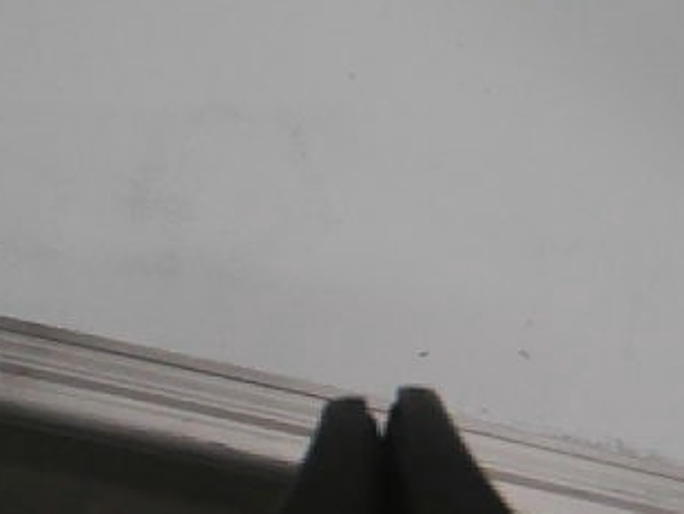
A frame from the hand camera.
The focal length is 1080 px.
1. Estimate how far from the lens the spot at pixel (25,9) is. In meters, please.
roughly 0.252m
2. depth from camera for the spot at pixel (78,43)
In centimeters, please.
roughly 25.0cm
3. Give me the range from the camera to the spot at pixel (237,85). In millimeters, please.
roughly 249mm
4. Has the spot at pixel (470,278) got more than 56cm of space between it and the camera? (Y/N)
N
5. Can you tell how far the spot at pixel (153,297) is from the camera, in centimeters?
roughly 24.2cm
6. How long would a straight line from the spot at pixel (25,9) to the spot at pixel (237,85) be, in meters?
roughly 0.052m
